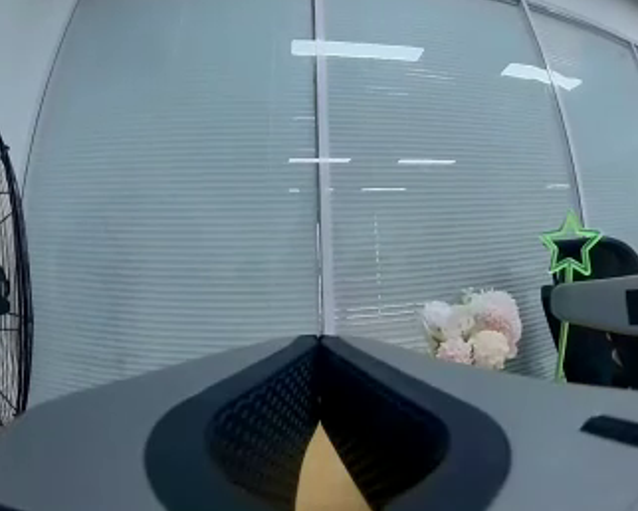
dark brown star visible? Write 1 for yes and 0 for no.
0
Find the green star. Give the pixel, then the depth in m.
(571, 248), 0.664 m
